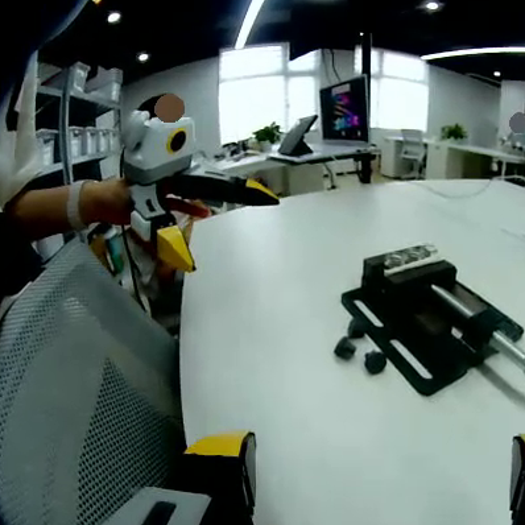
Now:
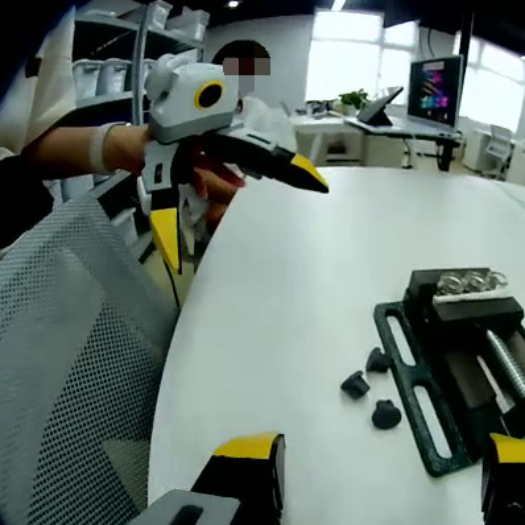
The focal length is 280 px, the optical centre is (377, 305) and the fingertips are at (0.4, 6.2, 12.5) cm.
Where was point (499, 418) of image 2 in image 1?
[459, 341]
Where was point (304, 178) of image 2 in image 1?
[259, 197]
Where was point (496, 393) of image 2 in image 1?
[451, 325]
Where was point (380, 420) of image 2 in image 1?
[371, 365]
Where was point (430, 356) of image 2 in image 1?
[393, 315]
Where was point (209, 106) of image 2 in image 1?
[178, 149]
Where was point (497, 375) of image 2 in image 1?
[448, 312]
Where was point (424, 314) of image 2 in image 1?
[380, 287]
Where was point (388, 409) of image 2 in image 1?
[375, 356]
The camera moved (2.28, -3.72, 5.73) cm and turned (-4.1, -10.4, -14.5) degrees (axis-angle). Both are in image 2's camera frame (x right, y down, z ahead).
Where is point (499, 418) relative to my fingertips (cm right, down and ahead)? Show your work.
Same point in image 1: (459, 341)
Lens distortion: too large to triangulate
Estimated depth ≈ 15.2 cm
Right of the camera ≈ 7.5 cm
Down from the camera ≈ 7.0 cm
From the fingertips = (right, down, depth) − fingertips = (7.5, 7.0, 15.2) − (0.4, 6.2, 12.5) = (7.1, 0.8, 2.7) cm
Is that point where the fingertips would close? no
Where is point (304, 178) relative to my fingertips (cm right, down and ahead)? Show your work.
Same point in image 1: (259, 197)
Lens distortion: too large to triangulate
Estimated depth ≈ 23.7 cm
Right of the camera ≈ -6.9 cm
Down from the camera ≈ -11.9 cm
From the fingertips = (right, down, depth) − fingertips = (-6.9, -11.9, 23.7) − (0.4, 6.2, 12.5) = (-7.3, -18.1, 11.2) cm
Is that point where the fingertips would close? no
